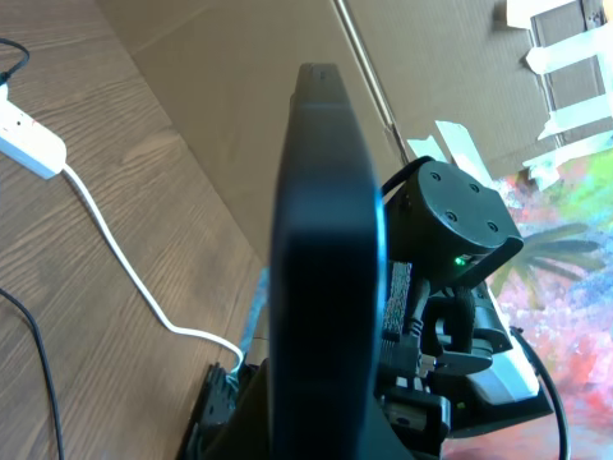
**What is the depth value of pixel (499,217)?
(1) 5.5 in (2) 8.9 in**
2

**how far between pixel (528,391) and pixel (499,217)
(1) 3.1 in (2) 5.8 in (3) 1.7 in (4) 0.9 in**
2

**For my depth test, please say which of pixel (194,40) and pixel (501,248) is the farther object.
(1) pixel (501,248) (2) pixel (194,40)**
2

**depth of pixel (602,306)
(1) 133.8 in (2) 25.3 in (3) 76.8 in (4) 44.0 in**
4

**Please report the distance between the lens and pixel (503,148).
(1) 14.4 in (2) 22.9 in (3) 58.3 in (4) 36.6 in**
4

